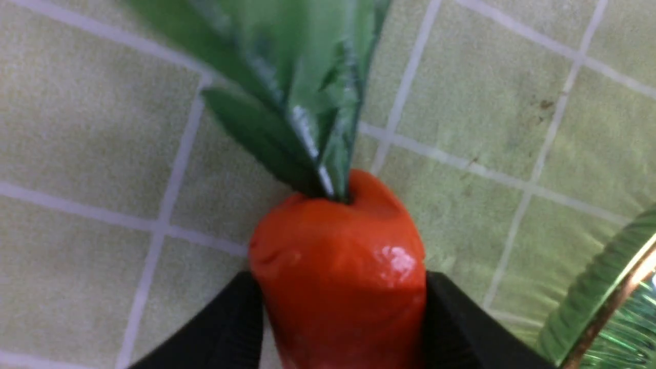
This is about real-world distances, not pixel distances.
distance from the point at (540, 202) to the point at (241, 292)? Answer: 3.7 inches.
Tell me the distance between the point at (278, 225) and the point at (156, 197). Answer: 1.4 inches.
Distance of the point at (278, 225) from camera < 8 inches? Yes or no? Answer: Yes.
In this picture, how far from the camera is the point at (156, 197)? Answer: 4.5 inches.
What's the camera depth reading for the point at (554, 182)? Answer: 5.5 inches.
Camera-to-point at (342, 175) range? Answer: 4.0 inches.
